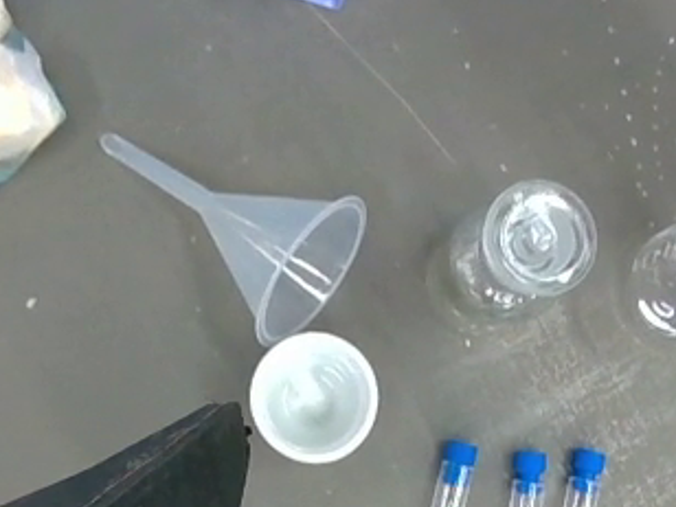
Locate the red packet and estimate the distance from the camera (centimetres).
This image doesn't seem to have a red packet in it.
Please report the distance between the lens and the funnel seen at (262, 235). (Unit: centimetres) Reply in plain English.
30.7 centimeters.
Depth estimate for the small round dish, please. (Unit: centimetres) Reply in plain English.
Approximately 31.3 centimeters.
